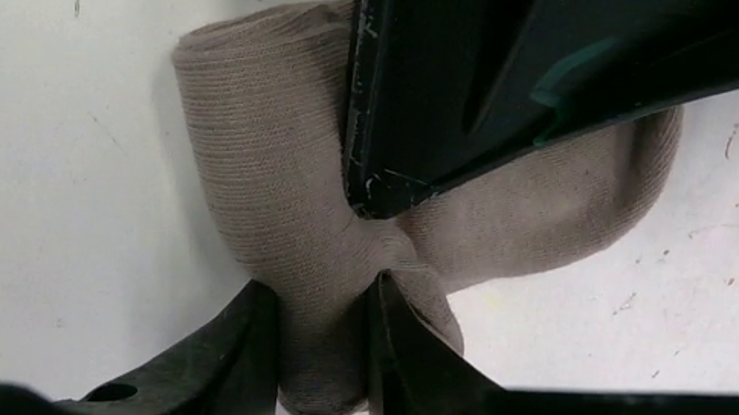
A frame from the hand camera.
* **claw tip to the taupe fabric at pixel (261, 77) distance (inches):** 2.3
